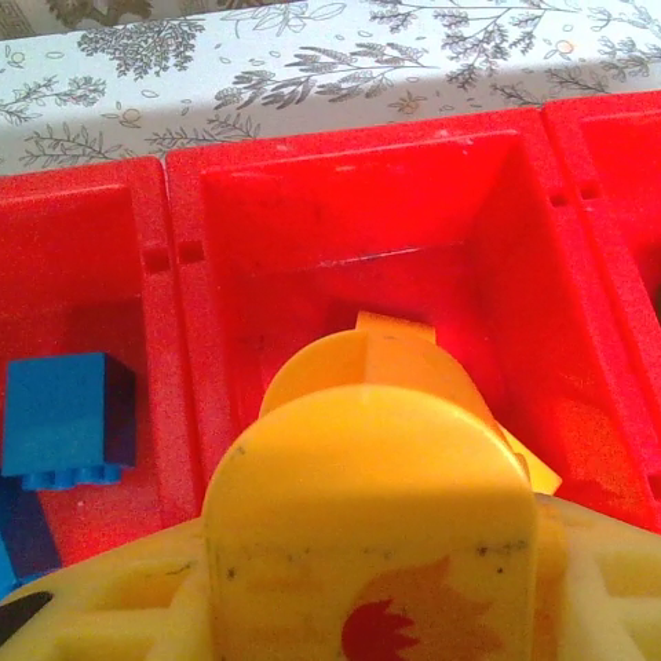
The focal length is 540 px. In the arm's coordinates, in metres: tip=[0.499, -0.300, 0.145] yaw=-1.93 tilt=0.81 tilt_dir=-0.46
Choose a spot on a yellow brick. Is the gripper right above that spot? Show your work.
Yellow brick: at (369, 481)
Spot straight below the gripper: (389, 527)
Error right in the picture: about -0.006 m
Error up in the picture: about 0.005 m
Picture right, in the arm's axes = (cos(yaw), sin(yaw)) = (cos(-1.93), sin(-1.93)) = (-0.352, -0.936)
Picture up, in the arm's axes = (-sin(yaw), cos(yaw)) = (0.936, -0.352)
Move = error right * picture right + error up * picture up = -0.006 * (-0.352, -0.936) + 0.005 * (0.936, -0.352) = (0.007, 0.004) m
Goal = tip + move = (0.499, -0.300) + (0.007, 0.004) = (0.506, -0.296) m
Distance to move = sqrt(0.007^2 + 0.004^2) = 0.008 m
Lined up (within 0.02 m)? 0.008 < 0.02, so yes
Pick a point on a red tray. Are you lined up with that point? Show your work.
Red tray: at (347, 154)
Spot straight below the gripper: (389, 527)
Error right in the picture: about -0.007 m
Error up in the picture: about 0.107 m
Picture right, in the arm's axes = (cos(yaw), sin(yaw)) = (cos(-1.93), sin(-1.93)) = (-0.352, -0.936)
Picture up, in the arm's axes = (-sin(yaw), cos(yaw)) = (0.936, -0.352)
Move = error right * picture right + error up * picture up = -0.007 * (-0.352, -0.936) + 0.107 * (0.936, -0.352) = (0.103, -0.031) m
Goal = tip + move = (0.499, -0.300) + (0.103, -0.031) = (0.602, -0.331) m
Distance to move = sqrt(0.103^2 + (-0.031)^2) = 0.108 m
Lined up (within 0.02 m)? 0.108 >= 0.02, so no
